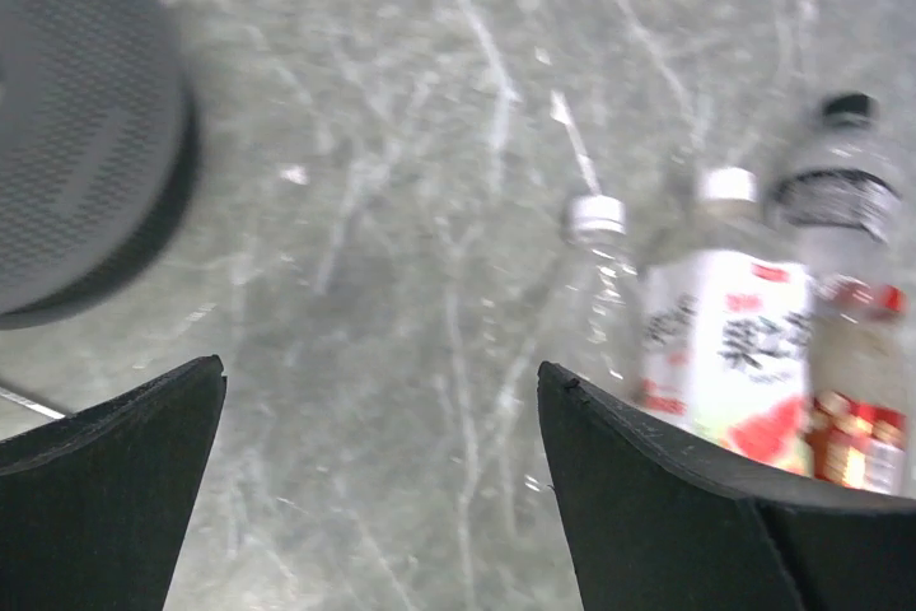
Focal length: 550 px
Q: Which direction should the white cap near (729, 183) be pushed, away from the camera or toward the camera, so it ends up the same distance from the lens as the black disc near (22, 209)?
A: toward the camera
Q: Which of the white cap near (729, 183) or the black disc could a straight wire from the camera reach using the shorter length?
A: the black disc
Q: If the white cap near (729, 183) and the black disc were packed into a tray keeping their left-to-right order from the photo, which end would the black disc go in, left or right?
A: left
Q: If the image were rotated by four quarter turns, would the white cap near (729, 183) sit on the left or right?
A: right
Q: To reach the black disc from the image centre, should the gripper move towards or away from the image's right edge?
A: away from
